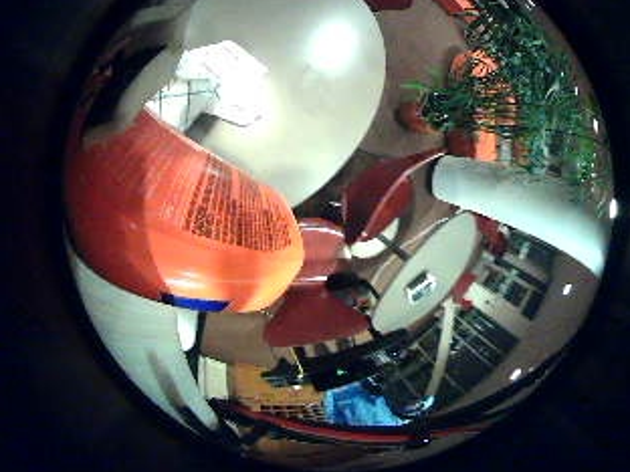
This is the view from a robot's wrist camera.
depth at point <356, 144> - 31 centimetres
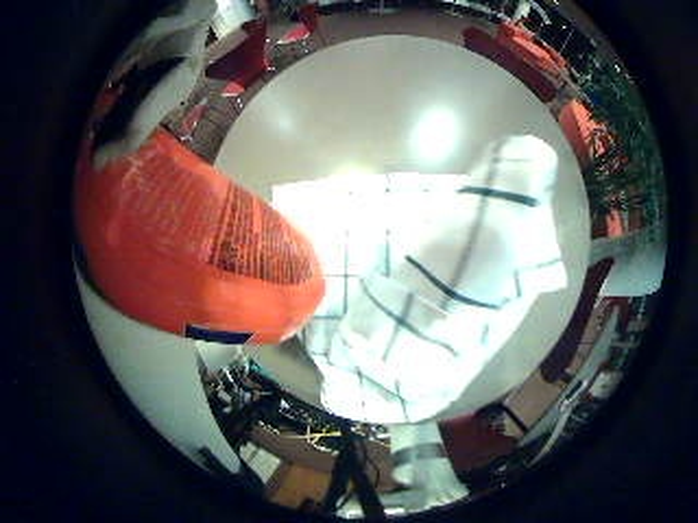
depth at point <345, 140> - 26 centimetres
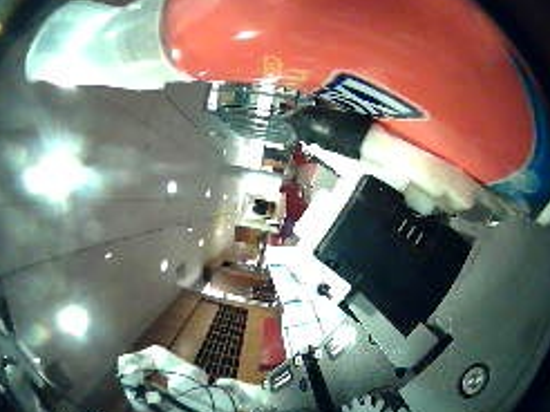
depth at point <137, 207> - 230 centimetres
